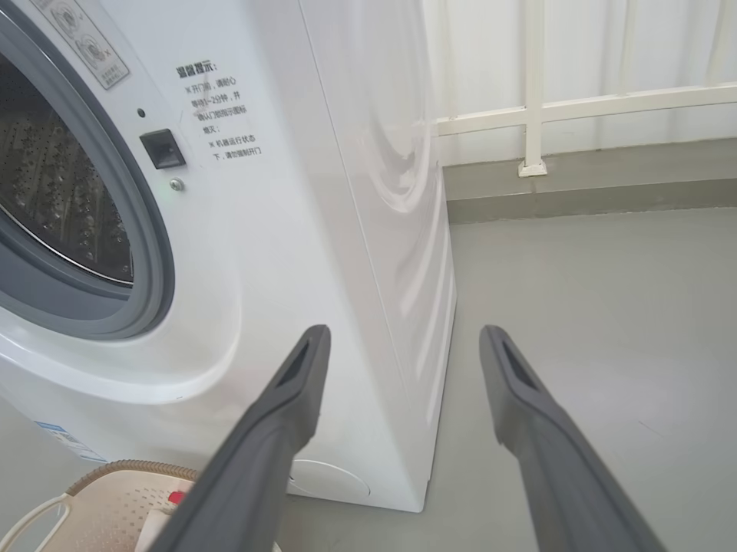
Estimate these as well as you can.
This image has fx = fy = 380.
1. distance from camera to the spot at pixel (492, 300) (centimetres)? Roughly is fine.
Approximately 78 centimetres.
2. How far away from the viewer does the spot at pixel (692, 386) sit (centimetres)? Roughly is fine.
The camera is 50 centimetres from the spot at pixel (692, 386).
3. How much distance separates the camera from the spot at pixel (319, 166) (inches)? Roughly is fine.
That's 9 inches.
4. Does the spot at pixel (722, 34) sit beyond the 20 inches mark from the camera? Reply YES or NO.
YES
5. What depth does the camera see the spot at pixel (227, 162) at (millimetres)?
The spot at pixel (227, 162) sits about 214 millimetres away.
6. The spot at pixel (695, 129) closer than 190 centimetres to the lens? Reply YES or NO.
YES
